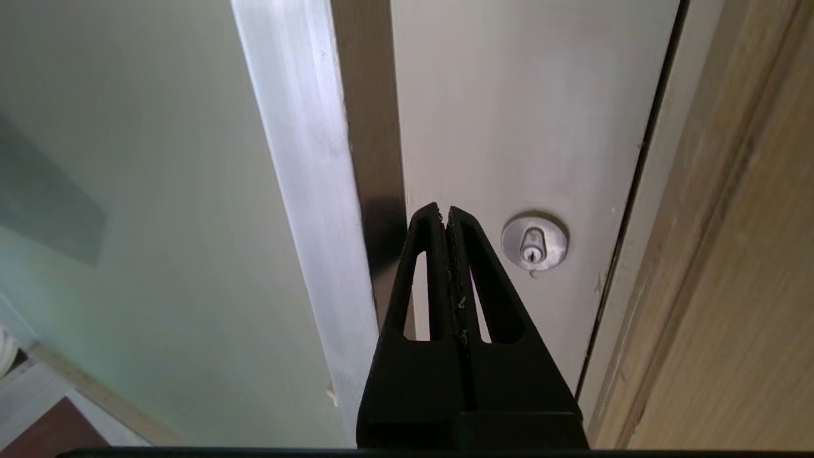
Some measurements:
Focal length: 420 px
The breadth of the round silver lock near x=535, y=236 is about 4.8 cm.
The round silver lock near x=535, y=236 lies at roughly 31.3 cm from the camera.
